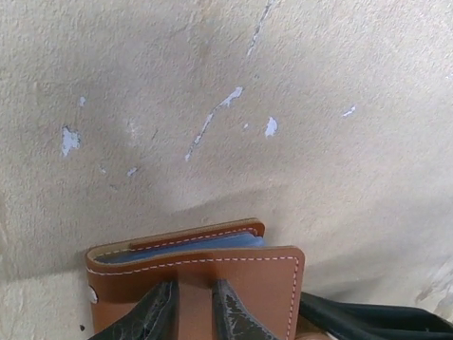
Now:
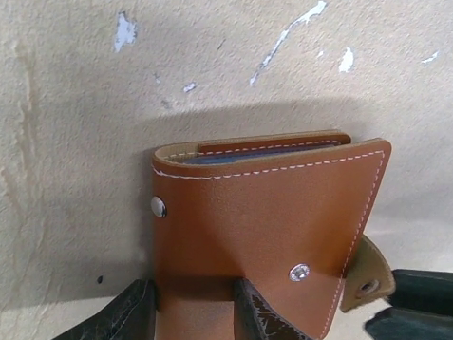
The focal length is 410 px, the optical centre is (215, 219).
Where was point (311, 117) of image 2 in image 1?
[246, 175]
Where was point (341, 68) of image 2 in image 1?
[267, 133]
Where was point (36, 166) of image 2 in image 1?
[9, 250]
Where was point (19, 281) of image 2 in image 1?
[7, 339]
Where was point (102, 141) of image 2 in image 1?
[62, 223]
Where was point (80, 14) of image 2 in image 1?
[29, 134]
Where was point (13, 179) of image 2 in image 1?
out of view
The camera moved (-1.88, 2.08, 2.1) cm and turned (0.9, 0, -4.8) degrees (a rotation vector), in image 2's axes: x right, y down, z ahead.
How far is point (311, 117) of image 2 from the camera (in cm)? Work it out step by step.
Same point in image 1: (246, 175)
Lens distortion: small
With the camera's turn undone = (246, 175) rotated by (-0.9, 0, 4.8) degrees = (249, 184)
Disparity in y = 184 - 117 = 67 px
Pixels from centre = 184 - 219 = -35 px
Depth = (focal length * move down - pixels from centre * move ahead) / disparity = (410 * 2.08 - (-35) * 2.1) / 67 = (852.8 - (-73.5)) / 67 = 926.3 / 67 = 13.8 cm
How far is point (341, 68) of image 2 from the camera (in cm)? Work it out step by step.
Same point in image 1: (267, 133)
Lens distortion: small
With the camera's turn undone = (267, 133) rotated by (-0.9, 0, 4.8) degrees = (274, 144)
Disparity in y = 144 - 68 = 76 px
Pixels from centre = 144 - 219 = -75 px
Depth = (focal length * move down - pixels from centre * move ahead) / disparity = (410 * 2.08 - (-75) * 2.1) / 76 = (852.8 - (-157.5)) / 76 = 1010.3 / 76 = 13.3 cm
